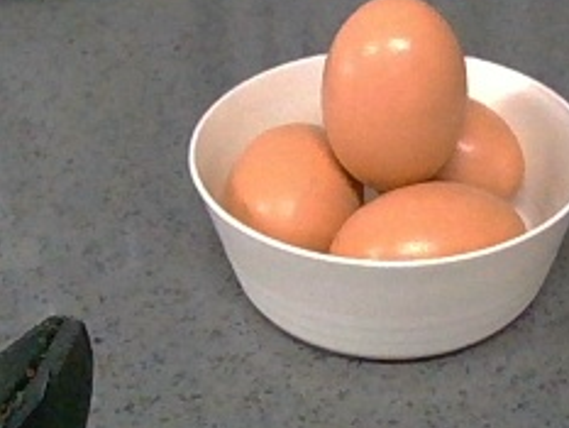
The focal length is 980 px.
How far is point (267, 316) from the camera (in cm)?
27.8
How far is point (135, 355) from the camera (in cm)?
27.2
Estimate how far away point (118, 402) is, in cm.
25.7
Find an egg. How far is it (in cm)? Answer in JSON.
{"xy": [396, 84], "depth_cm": 26.3}
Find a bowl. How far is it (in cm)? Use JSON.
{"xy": [423, 309], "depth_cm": 24.9}
